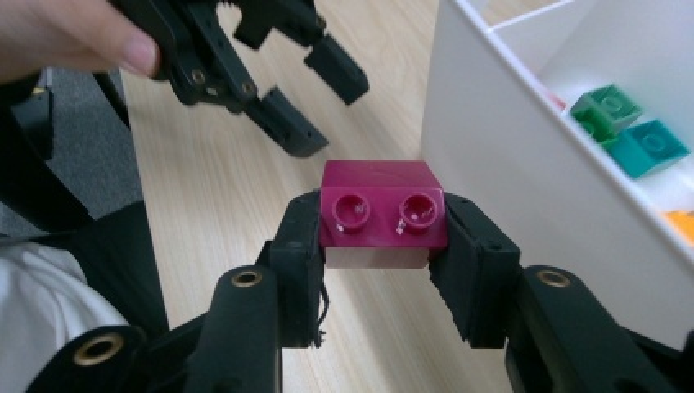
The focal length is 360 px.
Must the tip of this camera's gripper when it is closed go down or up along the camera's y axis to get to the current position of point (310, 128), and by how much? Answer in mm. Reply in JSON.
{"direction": "up", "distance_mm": 40}

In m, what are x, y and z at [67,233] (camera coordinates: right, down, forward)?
(-0.288, 0.039, 0.365)

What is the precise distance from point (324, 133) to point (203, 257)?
0.137 meters

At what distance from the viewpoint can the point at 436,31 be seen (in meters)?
0.170

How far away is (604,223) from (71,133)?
56.36 inches

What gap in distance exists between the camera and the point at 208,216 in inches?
10.74

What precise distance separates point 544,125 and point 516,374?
3.42 inches

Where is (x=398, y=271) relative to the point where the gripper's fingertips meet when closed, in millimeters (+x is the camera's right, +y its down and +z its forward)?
(27, 45, 131)

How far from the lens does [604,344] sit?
5.2 centimetres

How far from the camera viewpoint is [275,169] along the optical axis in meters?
0.288

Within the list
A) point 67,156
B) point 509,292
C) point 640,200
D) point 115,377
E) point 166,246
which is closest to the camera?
point 115,377

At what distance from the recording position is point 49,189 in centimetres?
40.1

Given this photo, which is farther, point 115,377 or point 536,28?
point 536,28

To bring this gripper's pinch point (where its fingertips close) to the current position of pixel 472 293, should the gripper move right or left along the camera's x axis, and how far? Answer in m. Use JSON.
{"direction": "right", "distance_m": 0.018}

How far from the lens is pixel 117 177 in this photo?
3.448 feet

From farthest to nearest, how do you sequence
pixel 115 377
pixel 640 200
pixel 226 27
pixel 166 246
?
pixel 226 27 → pixel 166 246 → pixel 640 200 → pixel 115 377

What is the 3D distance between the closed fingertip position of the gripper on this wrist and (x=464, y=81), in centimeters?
9.0

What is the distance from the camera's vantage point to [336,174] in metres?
0.100

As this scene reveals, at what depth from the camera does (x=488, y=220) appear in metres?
0.085

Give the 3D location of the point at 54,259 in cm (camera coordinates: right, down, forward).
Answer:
(-26.9, 5.9, 32.6)

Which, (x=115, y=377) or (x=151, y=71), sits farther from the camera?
(x=151, y=71)

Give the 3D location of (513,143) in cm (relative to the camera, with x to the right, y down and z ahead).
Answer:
(6.8, -2.2, 14.5)

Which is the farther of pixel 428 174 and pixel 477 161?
pixel 477 161

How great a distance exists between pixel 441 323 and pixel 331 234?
0.548 feet

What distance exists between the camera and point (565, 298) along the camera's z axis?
6.2cm

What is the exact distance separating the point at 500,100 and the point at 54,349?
0.333 m

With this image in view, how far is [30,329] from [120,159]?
38.28 inches
